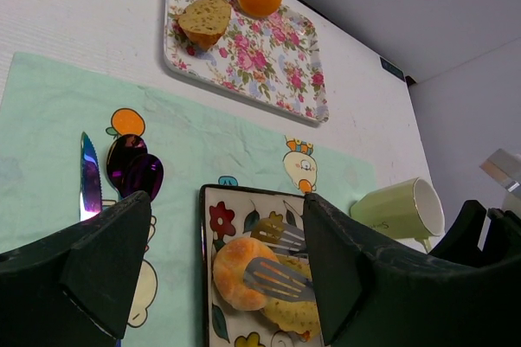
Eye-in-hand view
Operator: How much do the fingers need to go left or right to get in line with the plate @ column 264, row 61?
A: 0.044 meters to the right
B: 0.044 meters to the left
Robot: A: 0.044 meters to the right
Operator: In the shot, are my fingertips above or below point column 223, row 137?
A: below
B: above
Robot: A: below
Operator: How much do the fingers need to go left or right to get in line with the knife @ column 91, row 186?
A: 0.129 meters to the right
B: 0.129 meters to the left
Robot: B: 0.129 meters to the left
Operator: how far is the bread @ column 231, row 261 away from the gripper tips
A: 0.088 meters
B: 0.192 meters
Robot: B: 0.192 meters
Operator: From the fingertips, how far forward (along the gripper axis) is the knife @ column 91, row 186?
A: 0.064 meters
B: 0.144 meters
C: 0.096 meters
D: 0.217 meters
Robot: C: 0.096 meters
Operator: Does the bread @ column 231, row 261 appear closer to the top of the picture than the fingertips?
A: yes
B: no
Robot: B: no
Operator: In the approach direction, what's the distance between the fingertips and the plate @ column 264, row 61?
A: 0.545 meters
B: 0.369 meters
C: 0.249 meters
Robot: B: 0.369 meters
